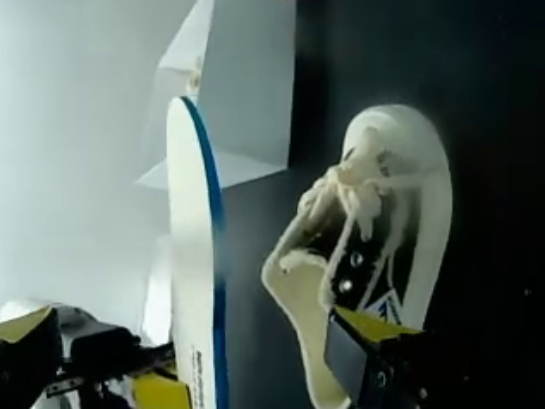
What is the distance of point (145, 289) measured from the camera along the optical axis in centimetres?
155.2

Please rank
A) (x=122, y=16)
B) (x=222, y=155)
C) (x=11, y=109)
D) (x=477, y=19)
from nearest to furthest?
(x=477, y=19), (x=222, y=155), (x=11, y=109), (x=122, y=16)

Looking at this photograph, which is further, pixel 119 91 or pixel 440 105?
pixel 119 91

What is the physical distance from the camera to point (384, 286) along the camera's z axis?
0.240 meters

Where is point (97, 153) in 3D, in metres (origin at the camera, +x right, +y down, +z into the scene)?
(-0.760, -0.222, 1.446)

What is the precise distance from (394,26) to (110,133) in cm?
142.2

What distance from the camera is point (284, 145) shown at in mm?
491

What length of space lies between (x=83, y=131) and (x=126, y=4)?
690 millimetres

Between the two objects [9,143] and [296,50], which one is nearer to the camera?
[296,50]

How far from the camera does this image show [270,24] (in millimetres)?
502

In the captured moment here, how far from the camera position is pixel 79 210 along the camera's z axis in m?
1.410

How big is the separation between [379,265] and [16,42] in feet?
5.764

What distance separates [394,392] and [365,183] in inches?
7.38

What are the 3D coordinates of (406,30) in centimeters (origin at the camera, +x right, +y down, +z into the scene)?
(14.5, -17.2, 32.4)

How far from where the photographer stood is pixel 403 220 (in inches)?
9.72

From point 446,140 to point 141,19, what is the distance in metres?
1.692

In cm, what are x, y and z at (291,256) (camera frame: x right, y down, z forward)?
(1.4, 3.6, 25.0)

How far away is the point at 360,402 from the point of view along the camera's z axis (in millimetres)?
90

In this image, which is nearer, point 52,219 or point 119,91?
point 52,219

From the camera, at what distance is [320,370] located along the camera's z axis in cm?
28.2

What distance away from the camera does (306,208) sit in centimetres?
28.5

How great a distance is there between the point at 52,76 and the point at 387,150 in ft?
5.220

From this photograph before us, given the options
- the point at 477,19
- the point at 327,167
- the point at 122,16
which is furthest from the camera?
the point at 122,16
